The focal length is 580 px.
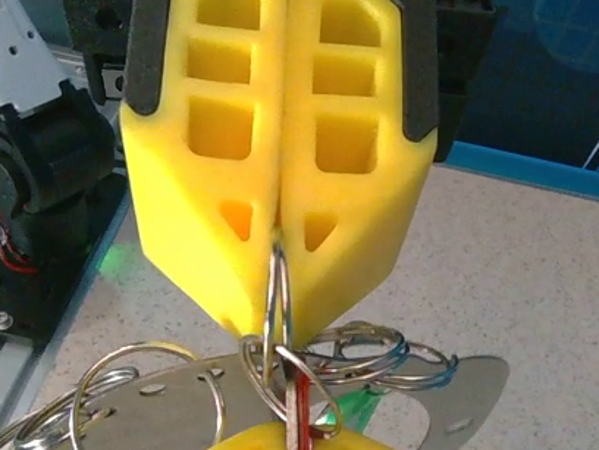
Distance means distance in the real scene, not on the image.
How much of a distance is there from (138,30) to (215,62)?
0.043ft

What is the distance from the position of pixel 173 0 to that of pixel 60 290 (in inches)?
16.13

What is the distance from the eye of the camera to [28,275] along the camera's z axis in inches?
18.15

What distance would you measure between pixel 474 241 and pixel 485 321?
0.104 metres

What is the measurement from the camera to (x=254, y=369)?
0.087m

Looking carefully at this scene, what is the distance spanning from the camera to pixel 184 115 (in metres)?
0.089

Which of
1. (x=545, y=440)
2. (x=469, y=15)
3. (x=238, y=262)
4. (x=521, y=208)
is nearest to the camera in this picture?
(x=238, y=262)

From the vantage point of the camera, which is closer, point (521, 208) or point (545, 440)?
point (545, 440)

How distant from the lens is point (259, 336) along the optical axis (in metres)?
0.083

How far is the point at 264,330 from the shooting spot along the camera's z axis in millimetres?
81

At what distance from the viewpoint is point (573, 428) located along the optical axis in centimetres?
46.2

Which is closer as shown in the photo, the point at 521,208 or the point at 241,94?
the point at 241,94

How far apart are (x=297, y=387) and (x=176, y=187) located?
34mm

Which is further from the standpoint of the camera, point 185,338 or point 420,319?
point 420,319

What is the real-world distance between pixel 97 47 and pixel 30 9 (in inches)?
25.59

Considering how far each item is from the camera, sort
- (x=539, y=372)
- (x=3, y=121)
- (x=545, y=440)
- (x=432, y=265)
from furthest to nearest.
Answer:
(x=432, y=265) → (x=539, y=372) → (x=545, y=440) → (x=3, y=121)

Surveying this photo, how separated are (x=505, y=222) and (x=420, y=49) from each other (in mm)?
575

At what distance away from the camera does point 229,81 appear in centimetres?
9.7

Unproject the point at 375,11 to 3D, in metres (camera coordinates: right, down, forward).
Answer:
(0.013, -0.037, 0.100)

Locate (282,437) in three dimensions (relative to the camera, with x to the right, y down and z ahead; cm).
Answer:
(-0.2, 3.1, 8.3)

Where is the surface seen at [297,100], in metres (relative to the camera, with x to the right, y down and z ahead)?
(0.000, -0.020, 0.092)

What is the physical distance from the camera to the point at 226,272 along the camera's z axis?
83mm

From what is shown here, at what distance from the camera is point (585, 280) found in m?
0.590
